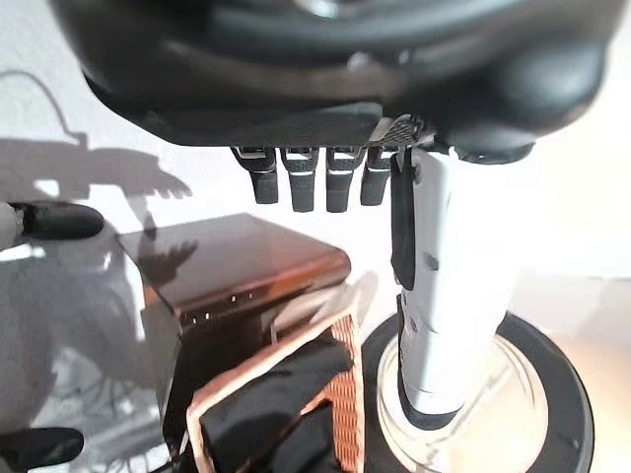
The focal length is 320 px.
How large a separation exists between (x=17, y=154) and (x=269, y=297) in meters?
0.469

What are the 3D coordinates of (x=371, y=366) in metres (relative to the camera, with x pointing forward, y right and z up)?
(0.632, 0.097, -0.272)

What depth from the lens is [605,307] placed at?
1.254m

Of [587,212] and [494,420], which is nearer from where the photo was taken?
[494,420]

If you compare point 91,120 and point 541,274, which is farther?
point 541,274

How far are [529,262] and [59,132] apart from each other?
1987 millimetres

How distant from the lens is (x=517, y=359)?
52.9 cm

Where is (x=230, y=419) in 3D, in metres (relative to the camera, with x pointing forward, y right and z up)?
(0.339, -0.100, -0.204)

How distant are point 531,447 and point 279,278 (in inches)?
16.88

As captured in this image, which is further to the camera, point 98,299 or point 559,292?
point 559,292

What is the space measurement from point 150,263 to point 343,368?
0.312 metres

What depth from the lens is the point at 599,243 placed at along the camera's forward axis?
144.0 cm

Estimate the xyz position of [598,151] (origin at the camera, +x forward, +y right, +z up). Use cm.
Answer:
(129.9, 115.9, 33.5)

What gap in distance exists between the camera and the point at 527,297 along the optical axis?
1.395 metres

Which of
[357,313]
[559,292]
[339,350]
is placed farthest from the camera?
[559,292]

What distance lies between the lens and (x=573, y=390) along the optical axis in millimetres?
463

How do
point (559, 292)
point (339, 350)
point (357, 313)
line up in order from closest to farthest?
point (339, 350)
point (357, 313)
point (559, 292)

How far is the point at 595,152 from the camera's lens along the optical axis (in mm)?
1306

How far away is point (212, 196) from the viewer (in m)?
0.702

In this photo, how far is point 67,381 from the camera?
0.539m

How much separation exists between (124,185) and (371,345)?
594 millimetres

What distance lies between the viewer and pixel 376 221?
1.058 metres

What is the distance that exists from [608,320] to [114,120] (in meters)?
1.664
